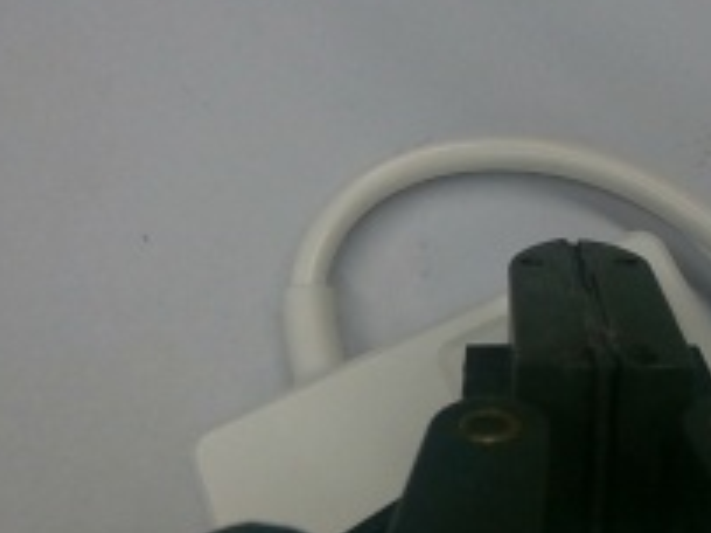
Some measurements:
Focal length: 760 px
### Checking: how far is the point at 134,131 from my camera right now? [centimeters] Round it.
around 18 cm

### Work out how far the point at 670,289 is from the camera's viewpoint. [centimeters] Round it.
around 11 cm

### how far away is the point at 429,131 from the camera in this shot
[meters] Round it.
around 0.16 m

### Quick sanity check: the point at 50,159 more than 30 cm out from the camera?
no

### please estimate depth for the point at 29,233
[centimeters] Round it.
around 18 cm

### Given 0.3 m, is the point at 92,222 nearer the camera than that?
yes

